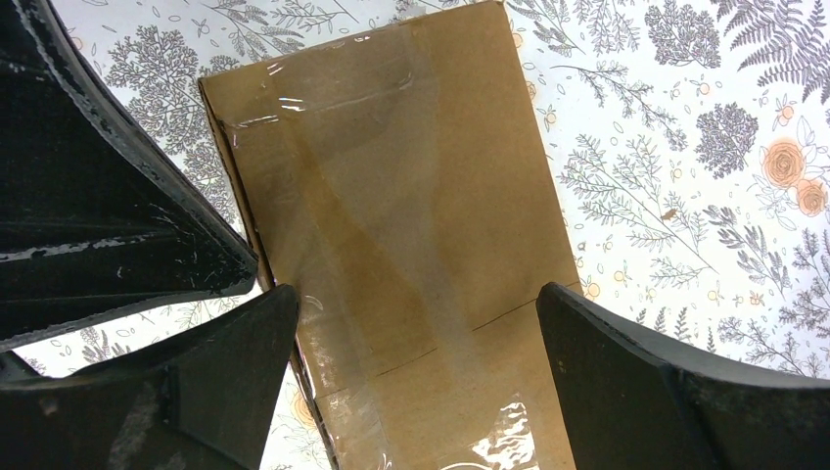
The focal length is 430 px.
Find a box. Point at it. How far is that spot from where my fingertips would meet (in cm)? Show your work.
Where the fingertips would meet: pixel (416, 292), depth ≈ 14.9 cm
Box: pixel (376, 132), depth ≈ 15.0 cm
Forward = object depth - fingertip depth = 15.0 - 14.9 = 0.1 cm
Right of the fingertips ≈ -1.4 cm
Down from the fingertips ≈ -5.6 cm
Total distance = sqrt(forward^2 + right^2 + down^2) = sqrt(0.1^2 + (-1.4)^2 + (-5.6)^2) = 5.8 cm
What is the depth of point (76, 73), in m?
0.08
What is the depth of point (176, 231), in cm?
11.8
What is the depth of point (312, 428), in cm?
31.3
